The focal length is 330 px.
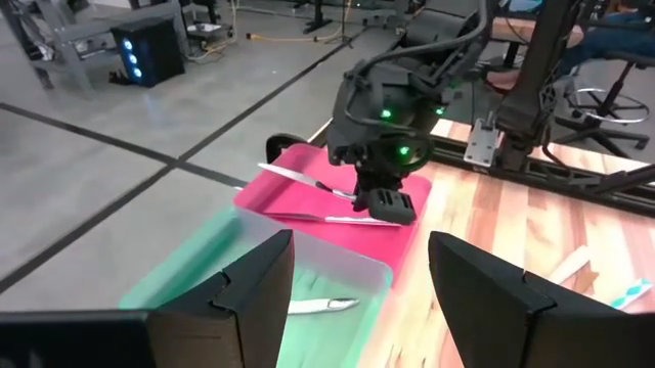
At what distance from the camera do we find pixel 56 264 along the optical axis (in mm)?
1430

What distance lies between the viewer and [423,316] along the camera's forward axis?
0.406 m

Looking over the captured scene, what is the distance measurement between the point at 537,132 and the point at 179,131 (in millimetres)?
2254

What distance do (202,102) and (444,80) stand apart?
2643mm

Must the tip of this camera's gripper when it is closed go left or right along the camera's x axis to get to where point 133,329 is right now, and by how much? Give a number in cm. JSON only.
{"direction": "left", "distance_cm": 3.1}

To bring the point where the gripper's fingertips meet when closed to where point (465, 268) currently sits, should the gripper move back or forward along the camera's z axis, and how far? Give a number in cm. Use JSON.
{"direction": "back", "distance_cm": 2.8}

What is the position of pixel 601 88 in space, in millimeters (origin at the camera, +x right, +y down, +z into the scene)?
(2012, -736, 2440)

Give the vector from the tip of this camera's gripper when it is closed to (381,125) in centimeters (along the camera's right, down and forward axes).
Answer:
(3.6, -7.6, 19.7)

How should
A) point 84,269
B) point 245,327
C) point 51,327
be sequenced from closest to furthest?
point 51,327 < point 245,327 < point 84,269

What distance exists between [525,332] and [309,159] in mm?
553

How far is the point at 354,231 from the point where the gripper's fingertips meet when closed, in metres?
0.408

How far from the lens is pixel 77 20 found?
2.662 meters

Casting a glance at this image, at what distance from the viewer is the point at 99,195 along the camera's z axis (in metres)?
1.772

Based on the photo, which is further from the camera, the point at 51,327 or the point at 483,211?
the point at 483,211

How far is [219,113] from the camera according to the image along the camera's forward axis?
2480 millimetres

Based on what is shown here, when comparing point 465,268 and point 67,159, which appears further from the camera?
point 67,159

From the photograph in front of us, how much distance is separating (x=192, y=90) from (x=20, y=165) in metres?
1.275

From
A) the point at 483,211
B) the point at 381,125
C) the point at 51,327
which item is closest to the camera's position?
the point at 51,327

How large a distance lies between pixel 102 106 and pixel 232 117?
1072 mm

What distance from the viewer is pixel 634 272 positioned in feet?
1.496

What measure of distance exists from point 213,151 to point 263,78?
1175 mm

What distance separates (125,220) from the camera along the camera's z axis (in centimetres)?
163.2

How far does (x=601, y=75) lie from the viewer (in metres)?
2.616

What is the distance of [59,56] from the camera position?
2.628 m

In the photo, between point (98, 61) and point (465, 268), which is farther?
point (98, 61)

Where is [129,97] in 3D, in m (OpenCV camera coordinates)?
(-1.647, -0.732, 2.687)

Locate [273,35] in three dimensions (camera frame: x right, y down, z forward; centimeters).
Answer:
(-68.1, -181.2, 393.4)
